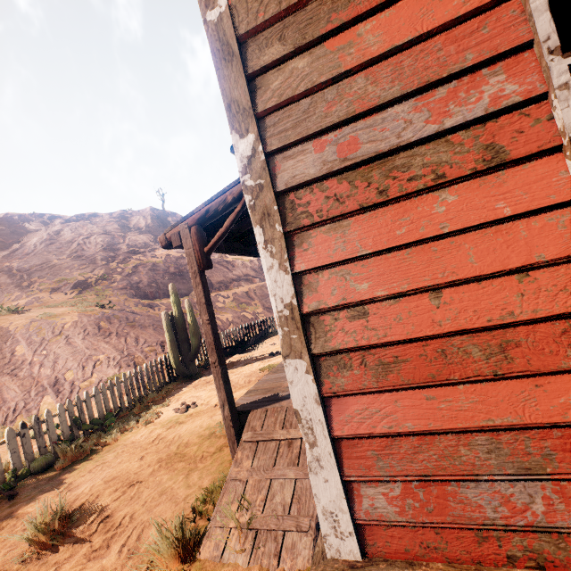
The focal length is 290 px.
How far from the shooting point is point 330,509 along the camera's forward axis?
145 cm

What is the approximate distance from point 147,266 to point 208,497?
2649cm

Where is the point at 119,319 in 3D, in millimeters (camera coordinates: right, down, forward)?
(-8283, 1719, 14289)

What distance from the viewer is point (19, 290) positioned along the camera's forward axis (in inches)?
867

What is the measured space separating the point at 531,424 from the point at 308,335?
3.24ft

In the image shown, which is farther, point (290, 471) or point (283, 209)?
point (290, 471)

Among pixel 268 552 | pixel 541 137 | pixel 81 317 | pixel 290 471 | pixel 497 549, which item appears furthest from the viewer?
pixel 81 317

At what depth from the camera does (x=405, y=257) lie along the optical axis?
4.29 feet

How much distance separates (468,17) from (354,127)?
591 mm

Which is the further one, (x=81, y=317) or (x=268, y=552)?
(x=81, y=317)

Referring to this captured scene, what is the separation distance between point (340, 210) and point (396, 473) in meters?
1.28

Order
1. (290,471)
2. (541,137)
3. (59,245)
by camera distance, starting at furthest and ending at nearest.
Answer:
(59,245)
(290,471)
(541,137)

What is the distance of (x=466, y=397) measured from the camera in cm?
125

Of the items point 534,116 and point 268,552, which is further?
point 268,552

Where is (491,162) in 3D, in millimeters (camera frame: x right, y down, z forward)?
(846, -504, 1174)

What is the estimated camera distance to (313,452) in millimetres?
1467

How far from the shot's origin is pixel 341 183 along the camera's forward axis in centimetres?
139

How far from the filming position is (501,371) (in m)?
1.20

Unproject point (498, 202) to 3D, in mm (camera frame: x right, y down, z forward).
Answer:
(877, -344, 1177)

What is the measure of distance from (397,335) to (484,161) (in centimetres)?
81

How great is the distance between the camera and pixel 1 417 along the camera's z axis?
346 inches

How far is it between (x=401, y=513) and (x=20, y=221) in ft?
162

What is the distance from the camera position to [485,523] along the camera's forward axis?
1.24m
